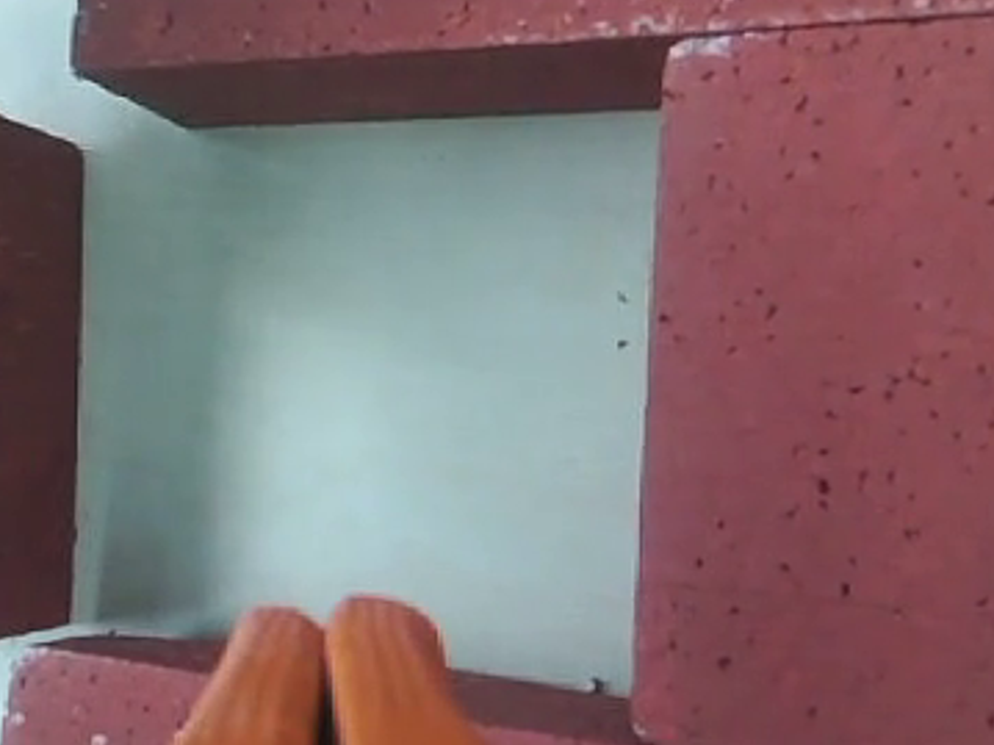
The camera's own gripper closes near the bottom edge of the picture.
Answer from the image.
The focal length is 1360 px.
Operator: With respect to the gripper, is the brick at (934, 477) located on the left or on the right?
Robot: right
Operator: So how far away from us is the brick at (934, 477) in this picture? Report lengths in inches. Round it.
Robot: 8
